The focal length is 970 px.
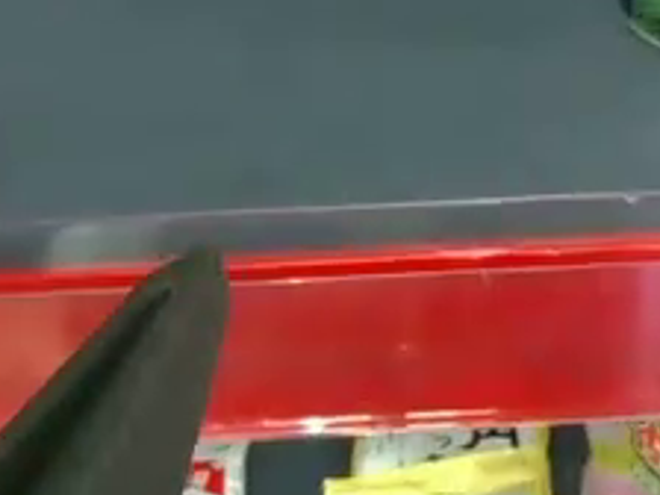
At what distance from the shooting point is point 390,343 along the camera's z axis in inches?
8.16

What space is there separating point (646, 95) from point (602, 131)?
0.02 meters

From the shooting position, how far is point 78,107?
9.64 inches

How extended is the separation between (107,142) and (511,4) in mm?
104

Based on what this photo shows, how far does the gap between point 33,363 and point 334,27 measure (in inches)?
4.21

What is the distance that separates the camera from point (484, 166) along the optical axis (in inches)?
8.15

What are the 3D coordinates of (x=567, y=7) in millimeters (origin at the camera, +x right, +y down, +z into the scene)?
(60, -61, 241)

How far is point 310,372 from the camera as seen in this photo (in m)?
0.21

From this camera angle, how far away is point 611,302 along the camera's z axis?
0.643 feet

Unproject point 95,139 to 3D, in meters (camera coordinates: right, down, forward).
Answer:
(-0.052, -0.024, 0.235)

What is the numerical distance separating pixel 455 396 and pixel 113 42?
0.414ft

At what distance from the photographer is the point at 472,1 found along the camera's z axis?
0.817 ft

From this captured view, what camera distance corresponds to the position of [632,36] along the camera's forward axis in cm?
23.1

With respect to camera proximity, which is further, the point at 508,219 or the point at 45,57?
the point at 45,57

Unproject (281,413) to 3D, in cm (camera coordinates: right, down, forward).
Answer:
(-1.0, 3.7, 21.8)

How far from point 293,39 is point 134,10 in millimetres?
46

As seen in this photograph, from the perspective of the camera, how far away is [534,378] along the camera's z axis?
0.21 metres

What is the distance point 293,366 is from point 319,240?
0.03 m

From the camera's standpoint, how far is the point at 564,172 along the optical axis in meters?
0.20
